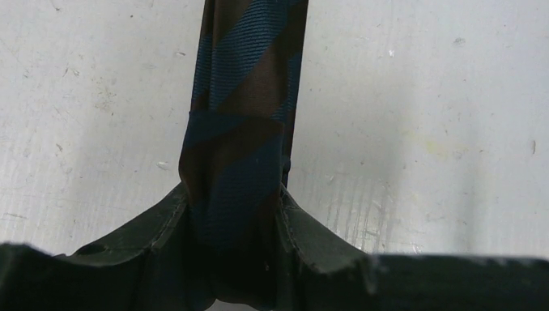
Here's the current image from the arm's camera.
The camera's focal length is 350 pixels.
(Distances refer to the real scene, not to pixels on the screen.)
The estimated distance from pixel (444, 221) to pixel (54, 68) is 19.4 cm.
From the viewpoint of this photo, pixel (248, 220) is 12.2 cm away.
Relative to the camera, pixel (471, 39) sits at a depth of 17.0 cm.
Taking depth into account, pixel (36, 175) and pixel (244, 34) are 11.6 cm apart.
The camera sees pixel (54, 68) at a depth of 16.1 cm.
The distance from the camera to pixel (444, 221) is 15.8 cm.
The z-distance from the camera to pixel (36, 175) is 15.4 cm.
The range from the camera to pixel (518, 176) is 16.2 cm.
